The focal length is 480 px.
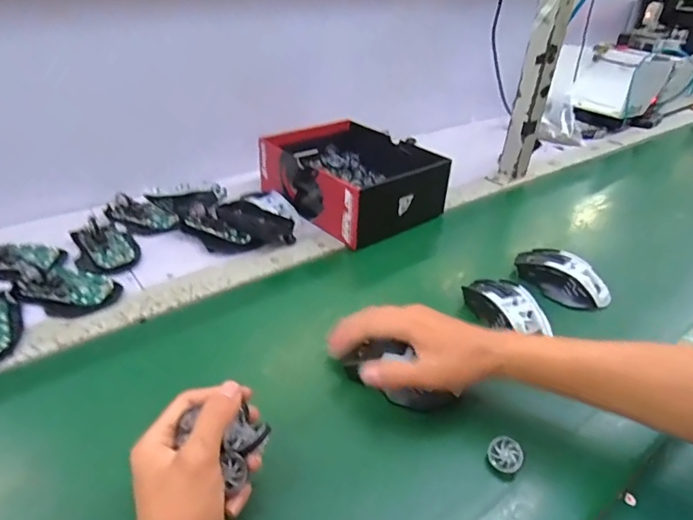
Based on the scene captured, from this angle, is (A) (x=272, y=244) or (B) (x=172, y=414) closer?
(B) (x=172, y=414)

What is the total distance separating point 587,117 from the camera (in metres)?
1.129

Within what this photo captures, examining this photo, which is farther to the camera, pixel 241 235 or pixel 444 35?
pixel 444 35

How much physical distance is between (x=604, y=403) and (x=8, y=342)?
542 mm

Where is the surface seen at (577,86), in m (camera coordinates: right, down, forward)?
(0.614, -0.463, 1.275)

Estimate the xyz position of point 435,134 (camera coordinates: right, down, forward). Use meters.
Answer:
(0.211, -0.297, 1.132)

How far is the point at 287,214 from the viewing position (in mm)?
690

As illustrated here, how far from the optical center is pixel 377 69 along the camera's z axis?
3.484 ft

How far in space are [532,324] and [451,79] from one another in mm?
736

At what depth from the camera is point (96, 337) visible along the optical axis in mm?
484

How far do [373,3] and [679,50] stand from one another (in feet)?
2.628

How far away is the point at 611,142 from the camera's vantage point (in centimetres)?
106.2

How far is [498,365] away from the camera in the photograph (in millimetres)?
390

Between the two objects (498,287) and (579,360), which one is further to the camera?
(498,287)

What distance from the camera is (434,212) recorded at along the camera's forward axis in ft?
2.380

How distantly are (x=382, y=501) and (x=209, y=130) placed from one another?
2.883 feet

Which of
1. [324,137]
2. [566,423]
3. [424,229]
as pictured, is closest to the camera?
[566,423]

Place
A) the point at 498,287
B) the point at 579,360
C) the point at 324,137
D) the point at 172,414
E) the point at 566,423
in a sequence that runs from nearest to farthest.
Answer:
the point at 172,414 < the point at 579,360 < the point at 566,423 < the point at 498,287 < the point at 324,137

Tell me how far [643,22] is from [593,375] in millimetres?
1338

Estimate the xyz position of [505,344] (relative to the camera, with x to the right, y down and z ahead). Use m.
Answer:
(0.131, 0.070, 0.394)

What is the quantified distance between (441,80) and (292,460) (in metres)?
0.927

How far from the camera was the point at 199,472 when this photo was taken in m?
0.285

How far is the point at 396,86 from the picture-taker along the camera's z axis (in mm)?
1098
